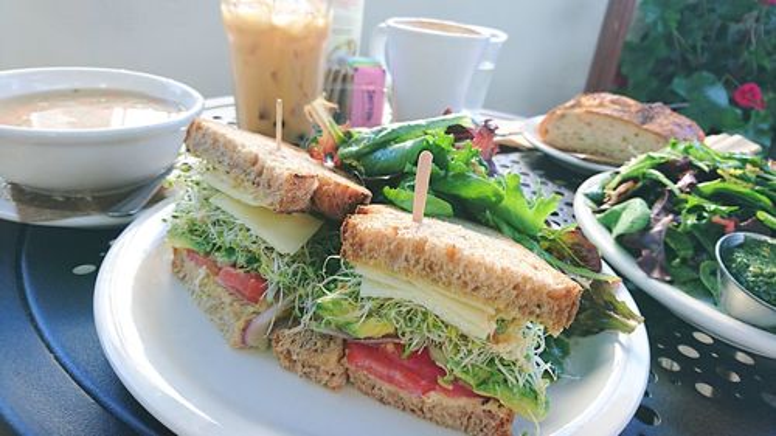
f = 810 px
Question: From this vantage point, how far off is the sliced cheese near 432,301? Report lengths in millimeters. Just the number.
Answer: 357

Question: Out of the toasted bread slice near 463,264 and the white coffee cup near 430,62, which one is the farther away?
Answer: white coffee cup

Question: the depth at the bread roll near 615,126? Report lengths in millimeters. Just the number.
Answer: 674

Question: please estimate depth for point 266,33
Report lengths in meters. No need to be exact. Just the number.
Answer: 0.56

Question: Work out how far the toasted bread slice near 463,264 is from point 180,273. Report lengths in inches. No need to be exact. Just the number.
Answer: 6

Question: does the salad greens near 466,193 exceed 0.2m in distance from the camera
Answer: Yes

